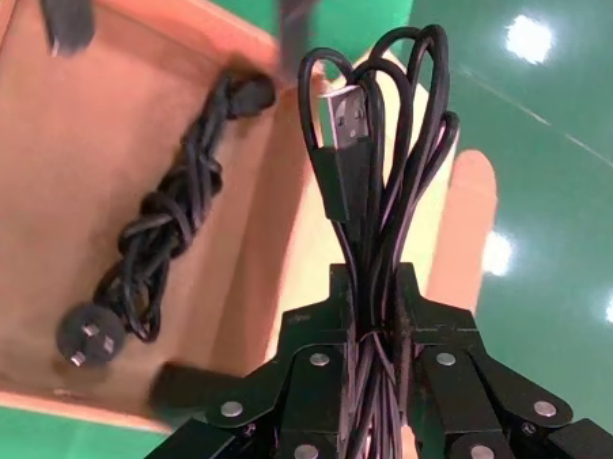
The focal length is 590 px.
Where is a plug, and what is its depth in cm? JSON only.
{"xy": [91, 334], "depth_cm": 33.1}
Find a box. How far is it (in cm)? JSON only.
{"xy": [68, 125], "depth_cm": 33.3}
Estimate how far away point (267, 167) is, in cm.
40.2
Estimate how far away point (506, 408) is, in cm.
10.1
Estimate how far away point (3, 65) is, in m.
0.314
